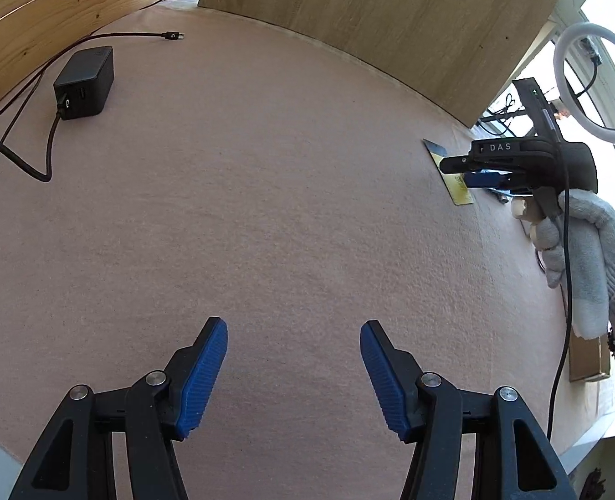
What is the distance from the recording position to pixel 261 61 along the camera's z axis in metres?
0.274

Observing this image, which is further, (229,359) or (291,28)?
(291,28)

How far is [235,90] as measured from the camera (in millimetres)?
231

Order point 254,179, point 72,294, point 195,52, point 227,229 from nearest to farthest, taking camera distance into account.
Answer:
point 72,294 → point 227,229 → point 254,179 → point 195,52

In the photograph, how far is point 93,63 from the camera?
13.8 centimetres

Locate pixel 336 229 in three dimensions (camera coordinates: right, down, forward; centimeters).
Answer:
(2.1, -1.4, 20.0)

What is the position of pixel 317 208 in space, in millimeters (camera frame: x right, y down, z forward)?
(8, -30, 202)

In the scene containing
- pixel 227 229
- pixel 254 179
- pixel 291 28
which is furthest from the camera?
pixel 291 28

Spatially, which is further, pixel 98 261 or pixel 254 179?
pixel 254 179

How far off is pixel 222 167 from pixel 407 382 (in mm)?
173

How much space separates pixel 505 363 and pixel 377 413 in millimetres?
168

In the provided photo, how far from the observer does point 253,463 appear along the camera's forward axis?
11.4 centimetres

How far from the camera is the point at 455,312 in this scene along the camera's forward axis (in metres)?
0.213

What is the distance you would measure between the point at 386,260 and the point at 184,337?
0.149m

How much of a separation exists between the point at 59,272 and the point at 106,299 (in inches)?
1.45

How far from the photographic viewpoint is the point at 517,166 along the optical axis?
20.3 cm

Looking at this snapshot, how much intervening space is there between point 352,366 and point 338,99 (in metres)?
0.275

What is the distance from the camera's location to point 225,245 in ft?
0.532

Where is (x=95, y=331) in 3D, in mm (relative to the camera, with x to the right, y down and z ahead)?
(-110, 43, 111)

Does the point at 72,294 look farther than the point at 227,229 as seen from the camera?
No

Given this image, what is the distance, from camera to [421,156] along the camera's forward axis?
0.301 meters

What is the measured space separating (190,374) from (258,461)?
84 mm

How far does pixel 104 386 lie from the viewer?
101mm
